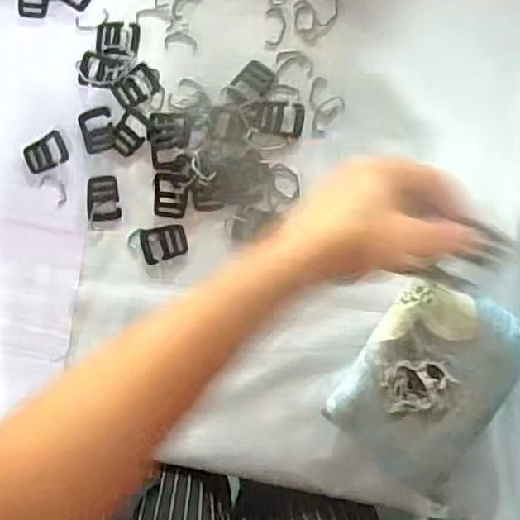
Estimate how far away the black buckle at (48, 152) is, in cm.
57.4
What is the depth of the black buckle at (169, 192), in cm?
55.1
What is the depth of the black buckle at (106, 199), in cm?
56.2
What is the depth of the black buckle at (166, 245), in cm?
54.4
